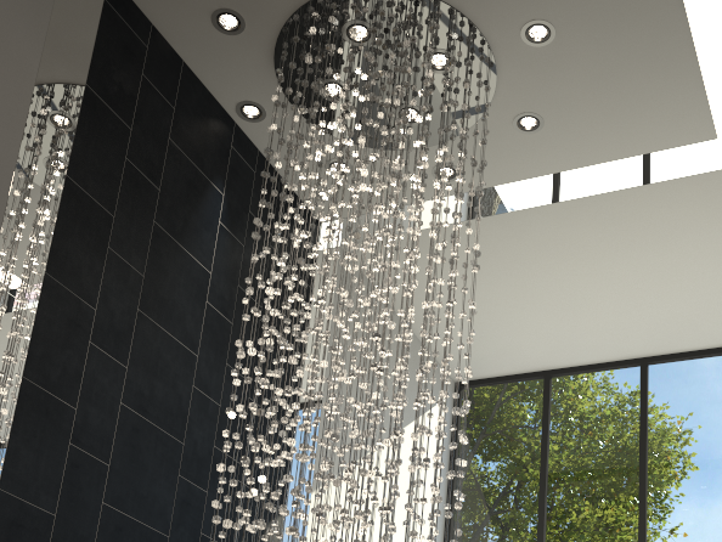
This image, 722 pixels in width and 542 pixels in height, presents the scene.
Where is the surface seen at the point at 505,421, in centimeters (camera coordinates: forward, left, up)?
(941, -130, -133)

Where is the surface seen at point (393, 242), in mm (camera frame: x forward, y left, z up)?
(5430, -163, 130)

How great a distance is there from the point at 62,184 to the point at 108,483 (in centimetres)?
149

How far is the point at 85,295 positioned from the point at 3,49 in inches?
45.6

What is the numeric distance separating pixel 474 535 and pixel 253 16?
4699mm

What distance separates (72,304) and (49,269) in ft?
0.67

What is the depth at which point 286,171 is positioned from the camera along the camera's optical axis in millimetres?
6067

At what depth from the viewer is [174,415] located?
5.93 metres

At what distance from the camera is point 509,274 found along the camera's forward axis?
27.0 ft

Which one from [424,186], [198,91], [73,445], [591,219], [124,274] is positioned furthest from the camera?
[591,219]

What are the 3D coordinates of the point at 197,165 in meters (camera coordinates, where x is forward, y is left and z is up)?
(6.65, 0.97, 0.59)

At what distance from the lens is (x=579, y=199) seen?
7405 millimetres

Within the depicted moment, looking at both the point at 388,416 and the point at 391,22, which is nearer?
the point at 391,22

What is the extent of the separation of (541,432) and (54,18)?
5.30m

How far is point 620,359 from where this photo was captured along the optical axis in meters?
9.16

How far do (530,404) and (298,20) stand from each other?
4.34 metres

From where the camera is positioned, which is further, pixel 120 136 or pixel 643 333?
pixel 643 333

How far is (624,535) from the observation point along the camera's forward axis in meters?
8.32

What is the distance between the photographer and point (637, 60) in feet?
20.7

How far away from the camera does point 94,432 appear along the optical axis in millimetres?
5313

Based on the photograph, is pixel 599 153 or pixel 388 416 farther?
pixel 388 416

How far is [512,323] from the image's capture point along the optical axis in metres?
8.85

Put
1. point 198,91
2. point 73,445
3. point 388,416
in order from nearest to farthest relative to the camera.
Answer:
1. point 73,445
2. point 198,91
3. point 388,416
